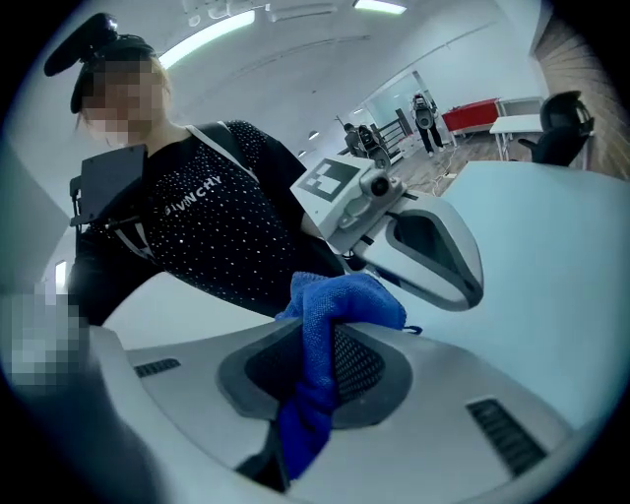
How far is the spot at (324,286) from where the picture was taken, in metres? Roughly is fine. I'd say 0.10 metres.
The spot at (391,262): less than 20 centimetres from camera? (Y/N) Y.
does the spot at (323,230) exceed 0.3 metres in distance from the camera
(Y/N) N.
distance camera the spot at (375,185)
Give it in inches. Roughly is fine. Roughly 5 inches.
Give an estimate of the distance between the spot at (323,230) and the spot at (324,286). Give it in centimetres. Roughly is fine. approx 6 centimetres
